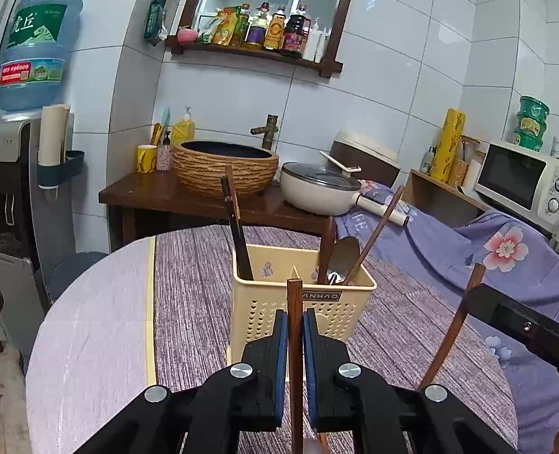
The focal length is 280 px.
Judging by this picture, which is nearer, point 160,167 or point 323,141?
point 160,167

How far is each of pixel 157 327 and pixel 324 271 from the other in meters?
0.245

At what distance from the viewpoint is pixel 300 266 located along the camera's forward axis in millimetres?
316

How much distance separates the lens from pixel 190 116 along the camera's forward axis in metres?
1.133

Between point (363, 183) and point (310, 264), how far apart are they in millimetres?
801

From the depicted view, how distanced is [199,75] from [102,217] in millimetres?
715

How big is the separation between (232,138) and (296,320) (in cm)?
118.9

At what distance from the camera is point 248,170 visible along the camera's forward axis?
852 millimetres

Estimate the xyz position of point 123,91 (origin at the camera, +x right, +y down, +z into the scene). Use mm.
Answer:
(-544, -476, 776)

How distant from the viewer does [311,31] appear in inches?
37.65

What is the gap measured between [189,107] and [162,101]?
145mm

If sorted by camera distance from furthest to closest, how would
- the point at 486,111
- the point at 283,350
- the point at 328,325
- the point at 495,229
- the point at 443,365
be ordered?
the point at 486,111 → the point at 495,229 → the point at 443,365 → the point at 328,325 → the point at 283,350

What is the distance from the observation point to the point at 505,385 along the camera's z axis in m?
0.306

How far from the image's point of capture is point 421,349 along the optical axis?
1.291 ft

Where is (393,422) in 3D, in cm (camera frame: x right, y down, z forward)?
(2.8, 4.8, 5.2)

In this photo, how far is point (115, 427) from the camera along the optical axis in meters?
0.049

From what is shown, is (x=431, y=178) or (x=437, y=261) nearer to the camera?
(x=437, y=261)

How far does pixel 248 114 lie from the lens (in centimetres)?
116.2

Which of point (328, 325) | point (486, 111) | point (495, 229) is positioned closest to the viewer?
point (328, 325)

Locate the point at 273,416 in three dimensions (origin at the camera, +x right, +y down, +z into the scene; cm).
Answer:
(-0.2, 5.0, 6.2)

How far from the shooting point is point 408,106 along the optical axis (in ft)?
3.883

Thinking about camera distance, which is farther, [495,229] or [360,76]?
[360,76]

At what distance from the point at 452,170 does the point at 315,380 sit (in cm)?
135.4
